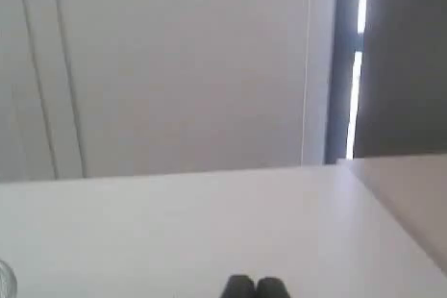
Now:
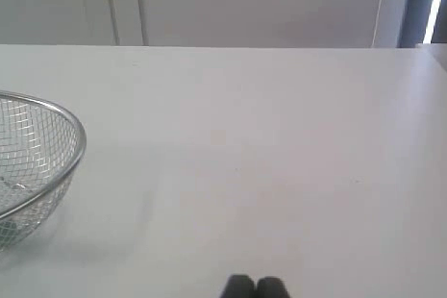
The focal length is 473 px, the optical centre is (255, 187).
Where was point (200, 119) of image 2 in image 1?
[138, 249]
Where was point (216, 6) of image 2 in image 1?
[154, 134]
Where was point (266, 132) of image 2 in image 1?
[203, 256]
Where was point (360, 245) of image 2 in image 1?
out of view
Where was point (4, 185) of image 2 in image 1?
out of view
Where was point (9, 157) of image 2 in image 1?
out of view
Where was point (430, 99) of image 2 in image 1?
[352, 212]
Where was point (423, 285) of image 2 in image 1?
out of view
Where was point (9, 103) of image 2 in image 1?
out of view
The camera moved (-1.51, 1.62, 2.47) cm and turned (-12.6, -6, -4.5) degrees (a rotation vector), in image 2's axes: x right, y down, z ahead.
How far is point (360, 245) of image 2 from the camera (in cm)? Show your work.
Match in image 1: out of view, so can't triangulate
Depth by eye ~ 34.8 cm
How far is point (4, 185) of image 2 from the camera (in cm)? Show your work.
Match in image 1: out of view, so can't triangulate
Depth by eye ~ 41.2 cm
